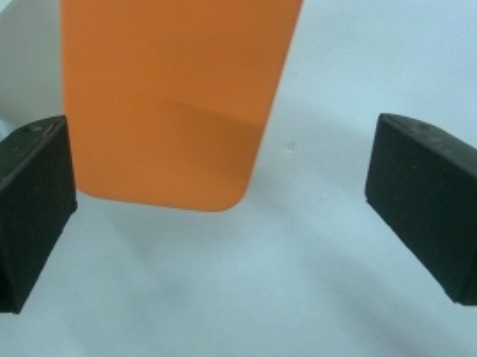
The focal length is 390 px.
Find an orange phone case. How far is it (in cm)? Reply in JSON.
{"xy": [182, 0], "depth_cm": 11.8}
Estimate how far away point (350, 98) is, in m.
0.206
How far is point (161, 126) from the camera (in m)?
0.143
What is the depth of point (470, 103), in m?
0.174
